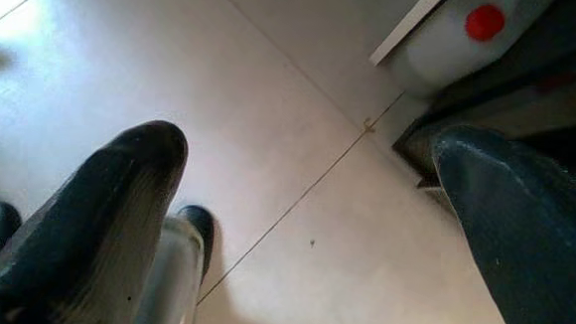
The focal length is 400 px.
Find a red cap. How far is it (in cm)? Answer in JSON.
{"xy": [486, 22], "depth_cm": 50.7}
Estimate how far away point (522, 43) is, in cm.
52.5
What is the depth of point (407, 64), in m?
0.672
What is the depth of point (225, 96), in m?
0.700
